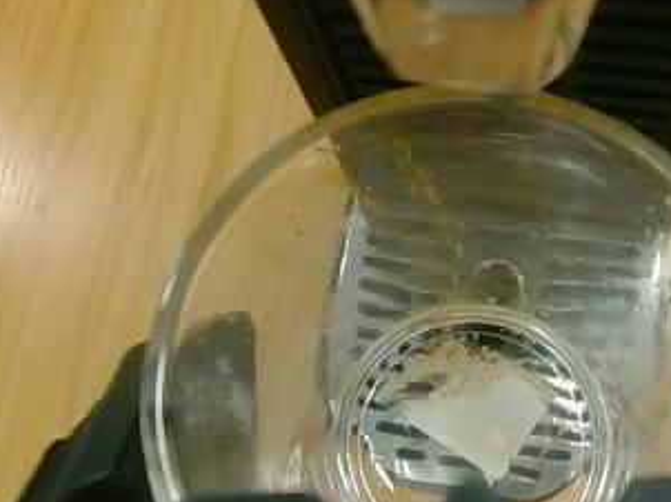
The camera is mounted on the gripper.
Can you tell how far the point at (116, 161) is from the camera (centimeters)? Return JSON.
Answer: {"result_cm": 23.9}
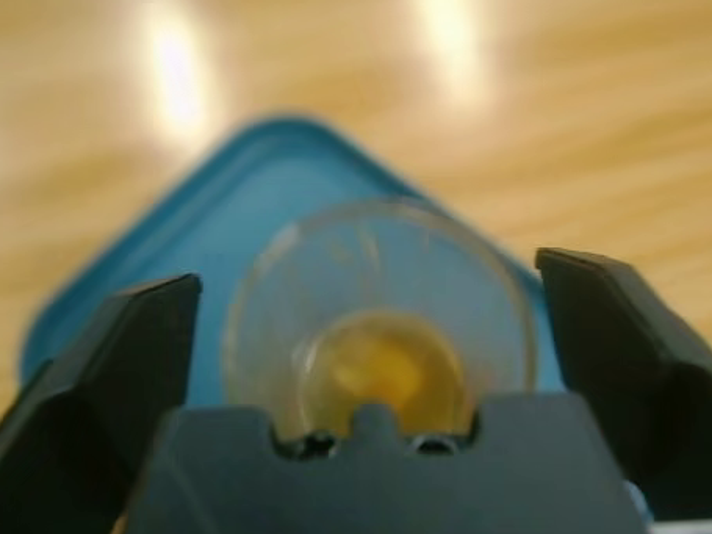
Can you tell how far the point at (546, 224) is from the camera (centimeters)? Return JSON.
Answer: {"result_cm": 20.3}
